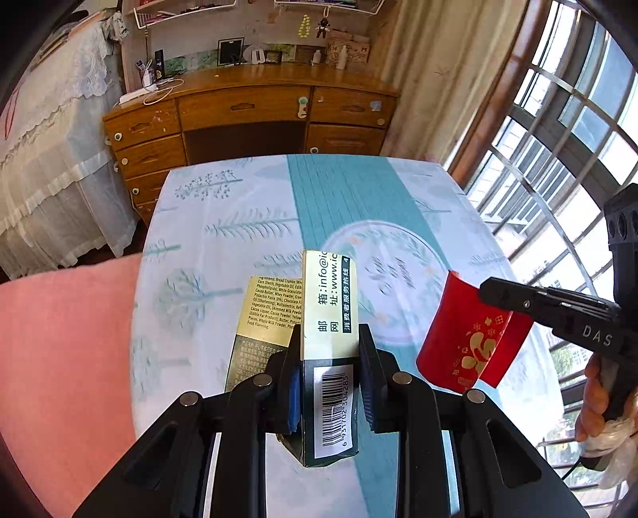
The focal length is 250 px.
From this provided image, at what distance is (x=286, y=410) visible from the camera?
6.5 centimetres

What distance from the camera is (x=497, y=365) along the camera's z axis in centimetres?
15.8

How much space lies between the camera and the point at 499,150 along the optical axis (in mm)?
638

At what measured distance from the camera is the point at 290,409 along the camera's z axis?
6.7cm

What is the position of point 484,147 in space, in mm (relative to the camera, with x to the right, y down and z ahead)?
(575, -463, 690)

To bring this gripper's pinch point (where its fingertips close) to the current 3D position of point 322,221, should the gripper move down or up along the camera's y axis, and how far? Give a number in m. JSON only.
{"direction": "up", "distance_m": 0.113}

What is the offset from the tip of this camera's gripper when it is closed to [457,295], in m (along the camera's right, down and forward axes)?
(0.093, -0.018, 0.030)

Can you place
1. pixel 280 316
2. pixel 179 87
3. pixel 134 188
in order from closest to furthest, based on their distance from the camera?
pixel 280 316, pixel 179 87, pixel 134 188

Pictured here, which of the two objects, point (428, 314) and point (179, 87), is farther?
point (179, 87)

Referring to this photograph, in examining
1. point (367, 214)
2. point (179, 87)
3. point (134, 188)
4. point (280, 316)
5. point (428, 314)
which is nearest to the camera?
point (280, 316)

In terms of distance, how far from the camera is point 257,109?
0.719 meters

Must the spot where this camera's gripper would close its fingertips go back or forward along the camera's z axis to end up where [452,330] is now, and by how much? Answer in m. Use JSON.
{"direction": "forward", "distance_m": 0.036}

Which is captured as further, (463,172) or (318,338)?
(463,172)

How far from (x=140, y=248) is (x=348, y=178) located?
3.831ft

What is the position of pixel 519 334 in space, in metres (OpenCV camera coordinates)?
(0.142, 0.046, 0.139)

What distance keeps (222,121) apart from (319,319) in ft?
3.057

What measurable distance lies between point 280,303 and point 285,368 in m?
0.064

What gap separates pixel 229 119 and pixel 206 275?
73.9 centimetres

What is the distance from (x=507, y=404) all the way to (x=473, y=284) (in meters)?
0.202

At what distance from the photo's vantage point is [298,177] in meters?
0.425

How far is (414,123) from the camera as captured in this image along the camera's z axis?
0.713m

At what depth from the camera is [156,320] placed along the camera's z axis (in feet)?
0.811

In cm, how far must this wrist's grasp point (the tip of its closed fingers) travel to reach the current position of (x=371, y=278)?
20.7

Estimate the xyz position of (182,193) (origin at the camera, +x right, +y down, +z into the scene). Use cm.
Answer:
(-26.4, -14.3, 36.9)

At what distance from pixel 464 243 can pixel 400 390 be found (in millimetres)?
414

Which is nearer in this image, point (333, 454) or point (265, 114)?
point (333, 454)

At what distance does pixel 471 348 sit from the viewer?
0.157 metres
